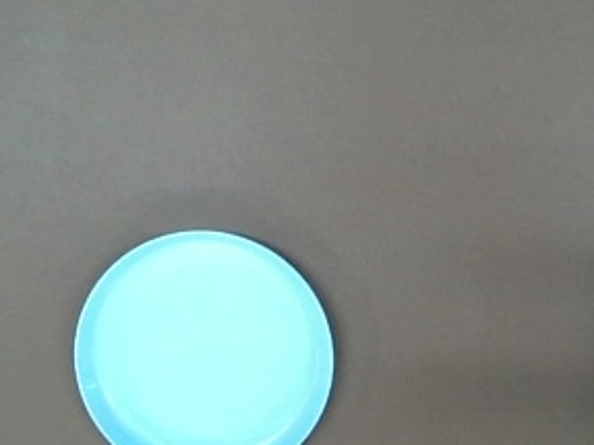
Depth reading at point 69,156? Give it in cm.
59.5
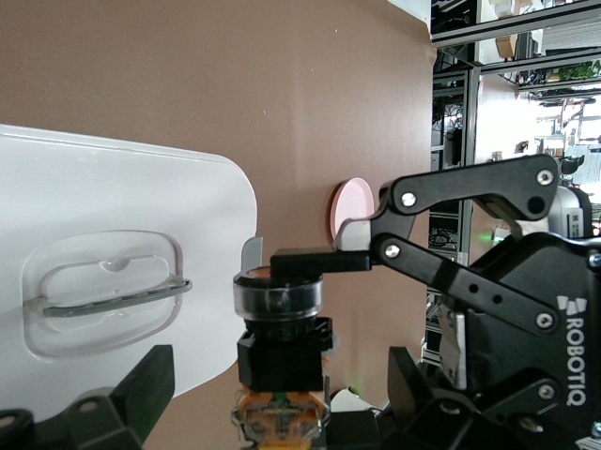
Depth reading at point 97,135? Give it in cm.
40.8
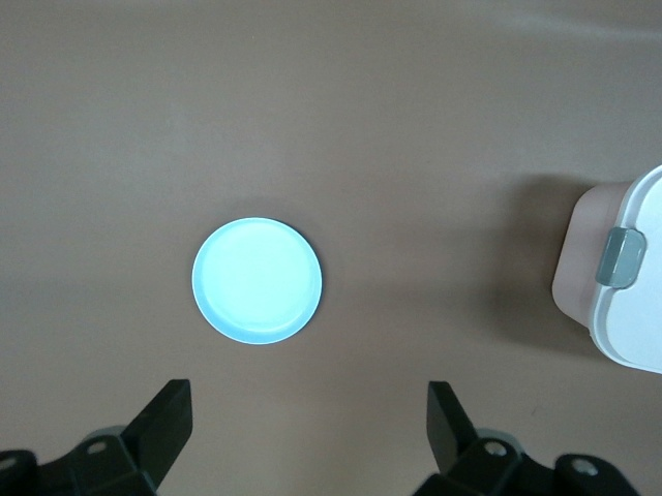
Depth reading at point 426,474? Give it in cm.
64.0
